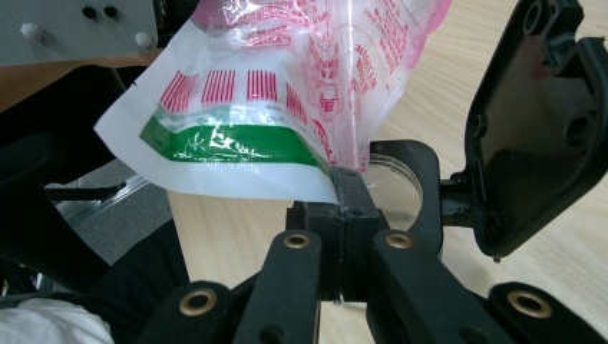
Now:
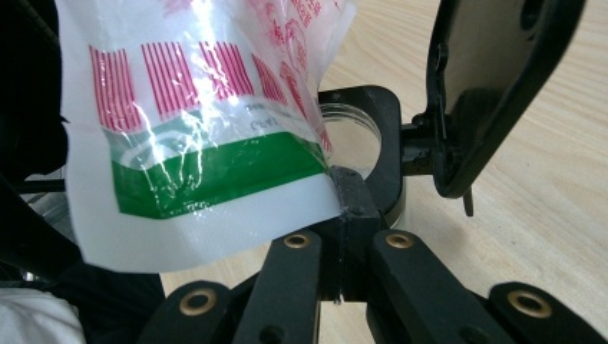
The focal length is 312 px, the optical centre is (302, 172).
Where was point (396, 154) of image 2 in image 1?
[436, 207]
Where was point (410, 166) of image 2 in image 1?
[449, 219]
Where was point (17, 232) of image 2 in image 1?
[53, 246]
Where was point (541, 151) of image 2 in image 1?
hidden
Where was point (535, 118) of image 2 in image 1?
hidden
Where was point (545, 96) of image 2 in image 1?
hidden
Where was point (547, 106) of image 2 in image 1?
hidden
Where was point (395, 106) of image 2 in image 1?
[433, 162]
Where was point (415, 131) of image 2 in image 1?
[453, 186]
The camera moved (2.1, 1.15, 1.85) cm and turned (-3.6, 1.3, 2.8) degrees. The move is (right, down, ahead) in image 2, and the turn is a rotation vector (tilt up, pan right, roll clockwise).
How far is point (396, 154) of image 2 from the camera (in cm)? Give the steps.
Same point in image 1: (436, 207)
Lens distortion: small
With the camera's turn undone = (436, 207) rotated by (3.6, -1.3, -2.8) degrees = (428, 181)
Shift in x = 428 − 396 = 32 px
Pixels from centre = 428 − 302 = 126 px
Depth = (focal length × move right − pixels from centre × move ahead) ÷ shift = (312 × 2.1 − 126 × 1.85) ÷ 32 = (655.2 − 233.1) ÷ 32 = 422.1 ÷ 32 = 13.2 cm
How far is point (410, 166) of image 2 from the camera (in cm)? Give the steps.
Same point in image 1: (449, 219)
Lens distortion: small
With the camera's turn undone = (449, 219) rotated by (3.6, -1.3, -2.8) degrees = (441, 192)
Shift in x = 441 − 410 = 31 px
Pixels from centre = 441 − 302 = 139 px
Depth = (focal length × move right − pixels from centre × move ahead) ÷ shift = (312 × 2.1 − 139 × 1.85) ÷ 31 = (655.2 − 257.15) ÷ 31 = 398.05 ÷ 31 = 12.8 cm
